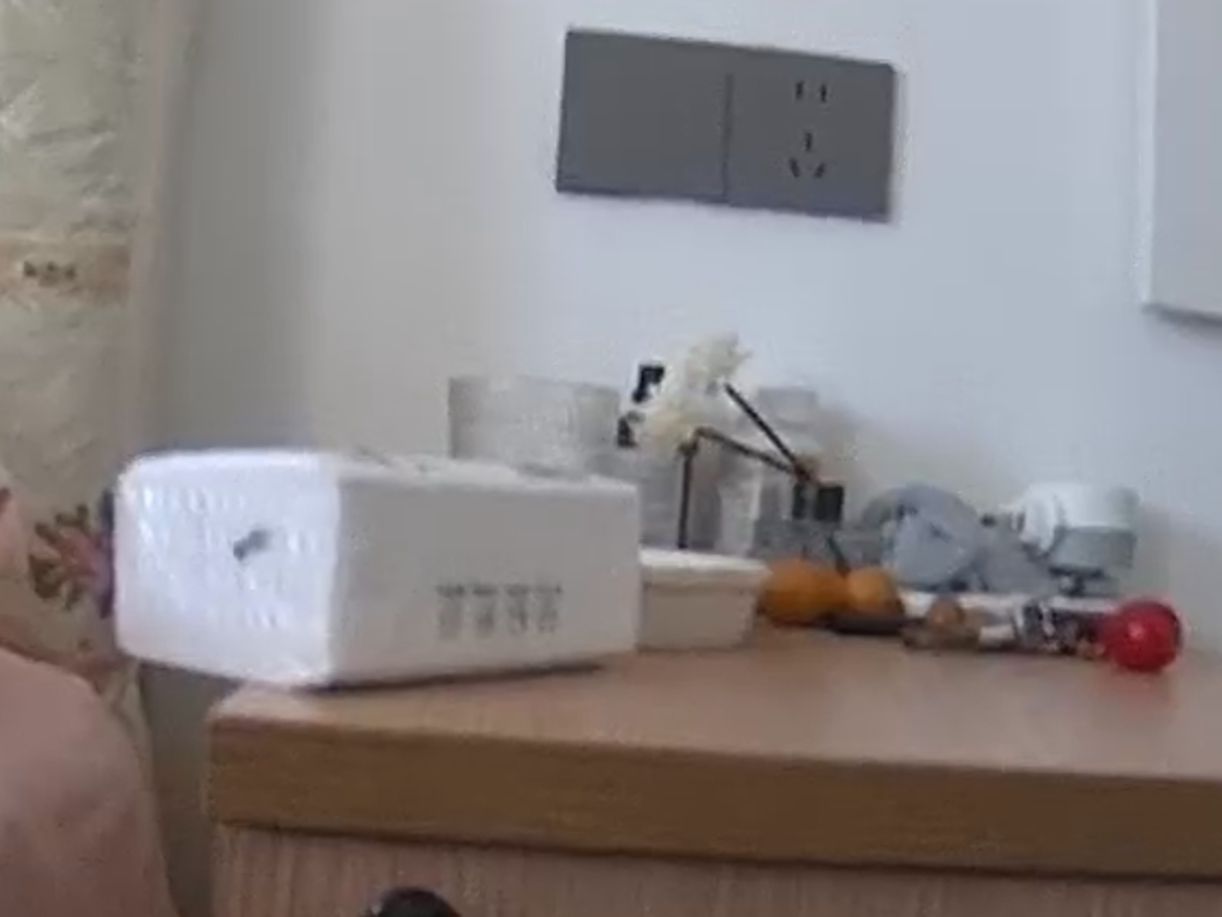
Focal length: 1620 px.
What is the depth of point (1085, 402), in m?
0.82
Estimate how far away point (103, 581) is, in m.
0.69
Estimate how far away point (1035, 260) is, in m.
0.81
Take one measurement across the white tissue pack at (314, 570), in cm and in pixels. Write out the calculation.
Real size: about 15.7 cm
Endpoints: (116, 570), (642, 570)
Size in pixels = 642 - 116 = 526 px
